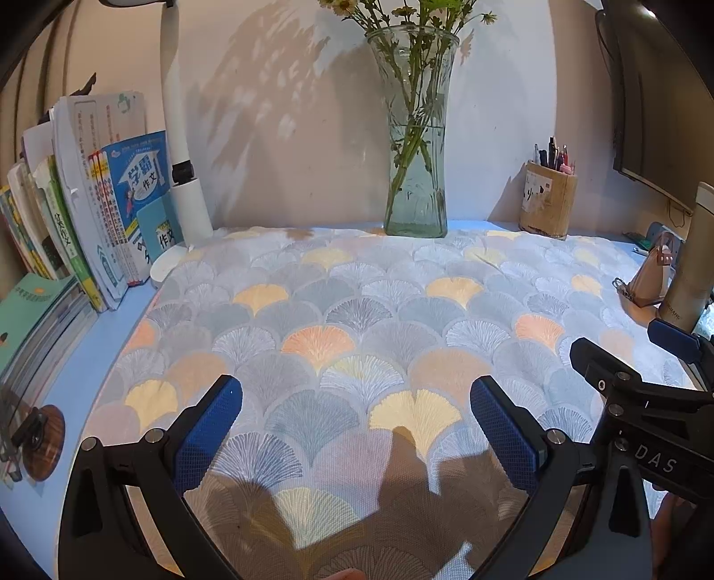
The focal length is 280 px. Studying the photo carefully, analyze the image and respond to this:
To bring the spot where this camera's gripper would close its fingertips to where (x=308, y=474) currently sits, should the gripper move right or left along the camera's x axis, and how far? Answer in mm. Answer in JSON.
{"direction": "left", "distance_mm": 24}

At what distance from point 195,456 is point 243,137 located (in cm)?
42.0

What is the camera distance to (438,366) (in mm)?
184

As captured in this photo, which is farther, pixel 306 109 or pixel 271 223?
pixel 271 223

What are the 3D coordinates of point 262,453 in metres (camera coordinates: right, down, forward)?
(-0.053, 0.090, 0.134)

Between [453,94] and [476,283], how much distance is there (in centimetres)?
29.8

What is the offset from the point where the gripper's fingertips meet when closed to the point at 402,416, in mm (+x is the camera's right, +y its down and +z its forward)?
(30, 37, 23)

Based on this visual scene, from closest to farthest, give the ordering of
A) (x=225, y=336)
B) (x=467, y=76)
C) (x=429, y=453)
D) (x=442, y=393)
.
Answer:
(x=429, y=453) → (x=442, y=393) → (x=225, y=336) → (x=467, y=76)

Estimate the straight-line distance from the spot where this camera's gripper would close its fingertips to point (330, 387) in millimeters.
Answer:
52

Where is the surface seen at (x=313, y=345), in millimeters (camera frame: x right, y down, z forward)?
(-31, 36, 206)

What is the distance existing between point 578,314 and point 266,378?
29.8 centimetres

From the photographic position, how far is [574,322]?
0.205 metres

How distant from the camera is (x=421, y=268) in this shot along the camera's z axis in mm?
290

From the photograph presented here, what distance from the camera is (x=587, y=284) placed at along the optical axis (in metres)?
0.251

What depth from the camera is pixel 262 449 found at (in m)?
0.136

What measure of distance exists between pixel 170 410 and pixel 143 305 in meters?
0.193

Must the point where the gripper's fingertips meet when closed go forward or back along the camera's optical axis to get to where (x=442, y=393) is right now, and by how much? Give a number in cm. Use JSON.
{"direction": "forward", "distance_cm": 3.5}

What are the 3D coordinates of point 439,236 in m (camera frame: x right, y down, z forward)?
(0.119, -0.086, 0.361)

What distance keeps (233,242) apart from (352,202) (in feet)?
0.634

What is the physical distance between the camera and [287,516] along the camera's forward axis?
0.104 metres

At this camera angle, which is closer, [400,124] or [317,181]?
[400,124]

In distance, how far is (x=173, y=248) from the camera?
366mm

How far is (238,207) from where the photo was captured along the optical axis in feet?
1.336

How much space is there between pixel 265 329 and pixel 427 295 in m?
0.149

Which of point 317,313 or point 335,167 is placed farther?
point 335,167

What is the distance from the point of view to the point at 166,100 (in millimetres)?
231

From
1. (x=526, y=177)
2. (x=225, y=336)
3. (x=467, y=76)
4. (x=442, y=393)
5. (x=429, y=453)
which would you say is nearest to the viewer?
(x=429, y=453)
